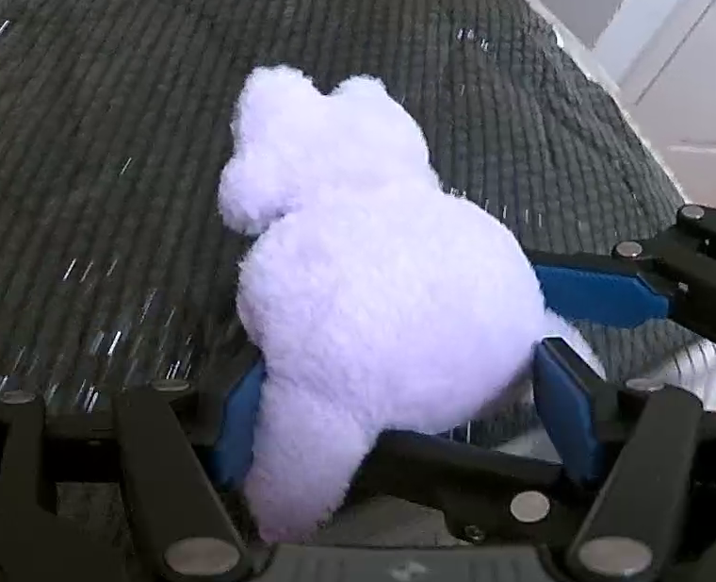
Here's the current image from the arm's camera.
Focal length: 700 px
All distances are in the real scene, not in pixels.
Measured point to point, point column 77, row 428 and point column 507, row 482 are 0.075 m apart.
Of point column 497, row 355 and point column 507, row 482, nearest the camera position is point column 507, row 482.
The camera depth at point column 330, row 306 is 0.141 m.
